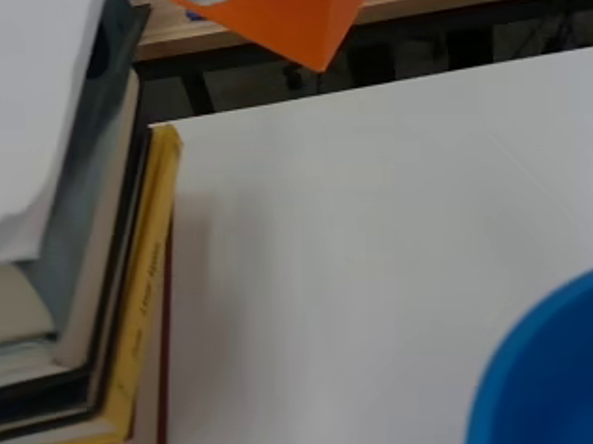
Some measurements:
Operator: What depth would a depth sensor at the camera report for the point at (428,254) in inches?
Robot: Roughly 13.8in
Operator: Depth of the book spines @ (80,277) from the viewer in inches?
Robot: Roughly 8.4in
Operator: Give me the depth of the point at (422,324). Use inches.
Robot: Roughly 12.4in
